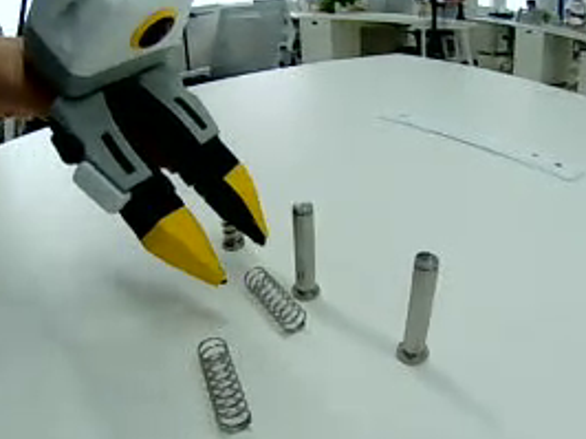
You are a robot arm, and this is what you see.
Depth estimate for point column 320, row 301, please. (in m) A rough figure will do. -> It's roughly 0.28 meters from the lens.
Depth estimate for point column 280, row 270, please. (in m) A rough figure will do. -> It's roughly 0.31 meters from the lens.
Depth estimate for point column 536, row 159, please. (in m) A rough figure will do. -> It's roughly 0.50 meters from the lens.
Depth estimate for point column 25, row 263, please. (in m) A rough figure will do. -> It's roughly 0.34 meters from the lens.
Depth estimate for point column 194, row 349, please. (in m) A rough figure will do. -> It's roughly 0.24 meters from the lens.
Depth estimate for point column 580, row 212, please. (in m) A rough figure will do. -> It's roughly 0.38 meters from the lens.
